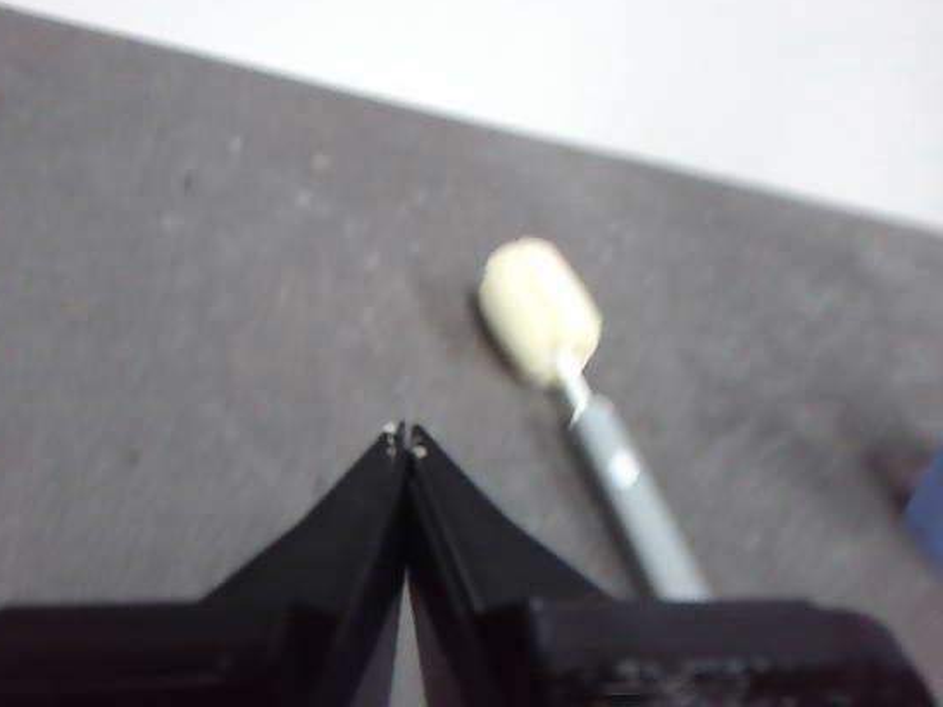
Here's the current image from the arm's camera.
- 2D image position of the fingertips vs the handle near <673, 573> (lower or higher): higher
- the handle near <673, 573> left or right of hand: right
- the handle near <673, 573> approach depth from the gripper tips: 13.9 cm
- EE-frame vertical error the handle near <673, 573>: down 14.2 cm
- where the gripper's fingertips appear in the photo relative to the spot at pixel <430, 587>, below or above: above
